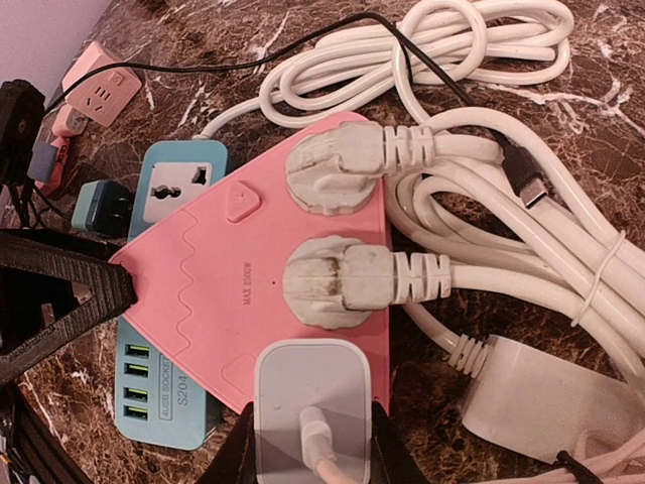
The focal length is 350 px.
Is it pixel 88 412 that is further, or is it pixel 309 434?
pixel 88 412

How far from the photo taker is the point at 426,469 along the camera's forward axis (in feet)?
0.405

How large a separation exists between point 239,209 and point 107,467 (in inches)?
9.10

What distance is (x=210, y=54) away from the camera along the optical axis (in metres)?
0.259

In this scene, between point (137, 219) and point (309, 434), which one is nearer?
point (309, 434)

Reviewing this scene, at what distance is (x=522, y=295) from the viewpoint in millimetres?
97

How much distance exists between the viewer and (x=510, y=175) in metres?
0.099

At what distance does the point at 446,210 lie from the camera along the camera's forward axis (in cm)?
15.0

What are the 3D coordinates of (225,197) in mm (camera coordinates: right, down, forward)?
(-34, -18, 130)

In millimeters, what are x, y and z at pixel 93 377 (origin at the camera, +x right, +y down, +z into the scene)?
(-170, 104, 216)

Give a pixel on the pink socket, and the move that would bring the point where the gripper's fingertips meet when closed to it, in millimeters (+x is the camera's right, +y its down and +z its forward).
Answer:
(232,272), offset (-30, -41, 28)

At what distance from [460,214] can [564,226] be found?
0.193 feet

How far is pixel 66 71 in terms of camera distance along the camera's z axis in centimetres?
48.1

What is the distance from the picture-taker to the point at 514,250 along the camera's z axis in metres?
0.114

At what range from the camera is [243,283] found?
12.1 centimetres

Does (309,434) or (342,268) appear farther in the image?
(342,268)

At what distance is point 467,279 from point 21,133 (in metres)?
0.221

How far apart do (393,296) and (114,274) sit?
9.9 centimetres
